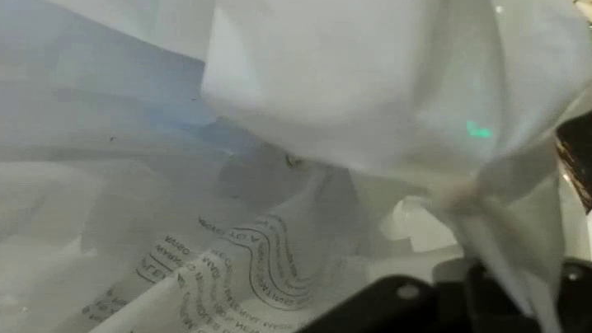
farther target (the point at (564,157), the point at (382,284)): point at (564,157)
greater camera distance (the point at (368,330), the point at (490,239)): point at (490,239)
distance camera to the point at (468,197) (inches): 5
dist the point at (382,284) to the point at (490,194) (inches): 1
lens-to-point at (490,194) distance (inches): 5
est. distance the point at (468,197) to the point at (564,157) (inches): 15
